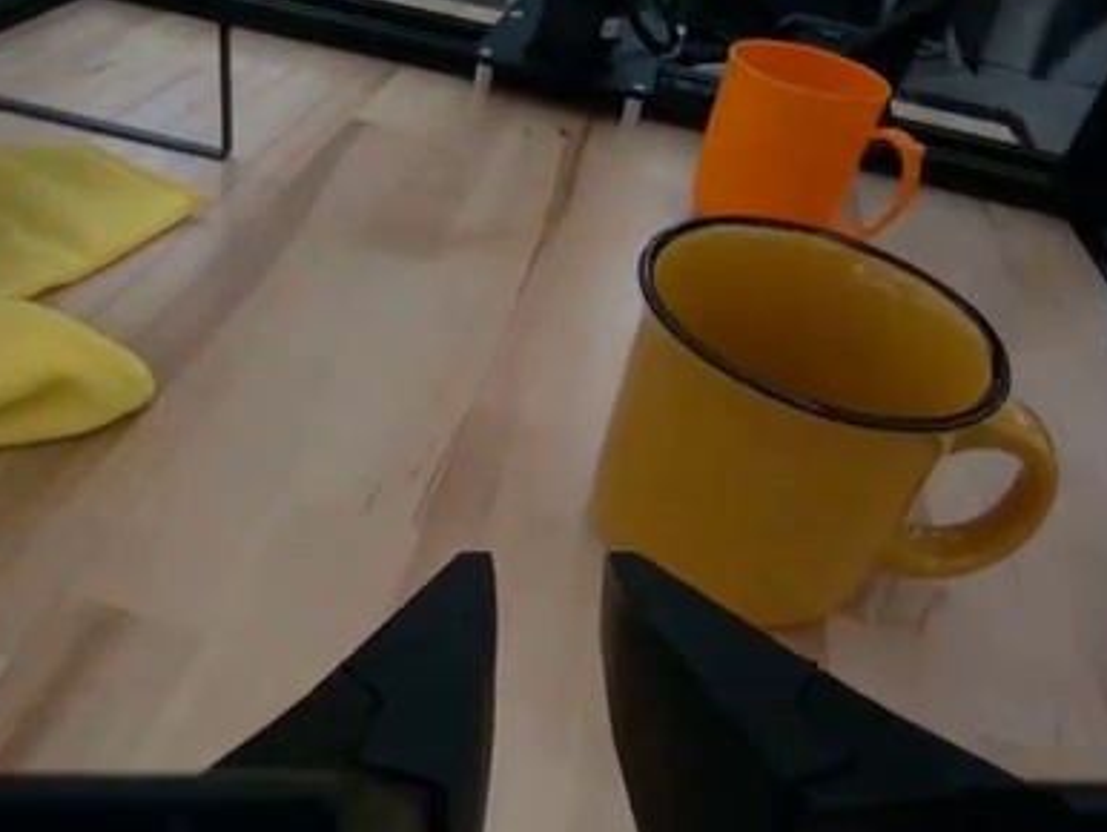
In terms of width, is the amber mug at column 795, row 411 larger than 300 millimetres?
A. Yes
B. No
B

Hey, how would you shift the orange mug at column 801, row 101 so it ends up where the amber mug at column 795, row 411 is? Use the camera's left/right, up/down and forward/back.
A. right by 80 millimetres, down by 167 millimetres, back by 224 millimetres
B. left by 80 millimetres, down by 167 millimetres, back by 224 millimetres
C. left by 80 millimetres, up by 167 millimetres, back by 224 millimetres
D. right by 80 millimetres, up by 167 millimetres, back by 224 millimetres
B

